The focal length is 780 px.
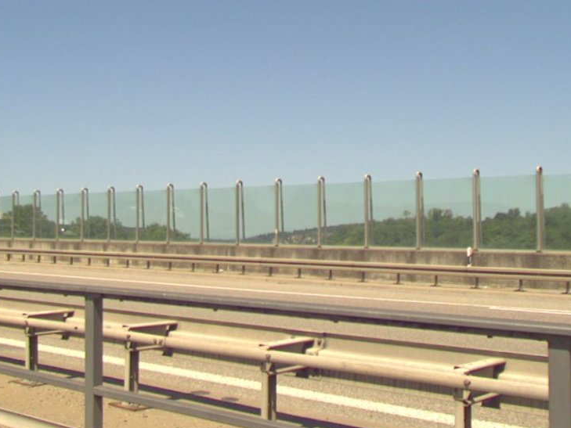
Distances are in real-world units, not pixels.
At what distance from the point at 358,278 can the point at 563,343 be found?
51.5 ft

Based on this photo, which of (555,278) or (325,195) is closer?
(555,278)

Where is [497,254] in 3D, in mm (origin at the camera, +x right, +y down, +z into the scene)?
(6452, 1210, 24286)

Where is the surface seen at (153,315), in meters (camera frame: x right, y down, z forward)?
(-2.52, 1.88, 14.73)

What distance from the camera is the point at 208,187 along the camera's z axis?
106 ft

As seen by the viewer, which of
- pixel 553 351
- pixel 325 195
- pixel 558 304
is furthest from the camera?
pixel 325 195

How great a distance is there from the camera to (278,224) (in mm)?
29629

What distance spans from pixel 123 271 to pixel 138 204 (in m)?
2.92

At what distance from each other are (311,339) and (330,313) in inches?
189

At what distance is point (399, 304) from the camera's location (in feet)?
63.5

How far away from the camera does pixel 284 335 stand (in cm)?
1204

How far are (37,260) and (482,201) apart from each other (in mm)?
23758

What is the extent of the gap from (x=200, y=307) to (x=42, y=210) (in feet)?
82.9

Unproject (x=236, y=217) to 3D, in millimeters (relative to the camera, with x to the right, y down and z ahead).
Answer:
(-1952, 162, 30915)

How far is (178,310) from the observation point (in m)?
16.3

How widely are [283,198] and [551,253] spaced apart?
33.6 ft

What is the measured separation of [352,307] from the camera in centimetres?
1784

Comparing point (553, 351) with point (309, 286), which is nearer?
point (553, 351)

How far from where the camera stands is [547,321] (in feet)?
50.7

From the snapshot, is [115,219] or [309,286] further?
[115,219]

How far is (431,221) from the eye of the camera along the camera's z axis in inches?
1021

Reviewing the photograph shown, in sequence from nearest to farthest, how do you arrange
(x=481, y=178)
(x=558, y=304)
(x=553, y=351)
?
(x=553, y=351) < (x=558, y=304) < (x=481, y=178)

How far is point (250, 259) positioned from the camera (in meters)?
30.4
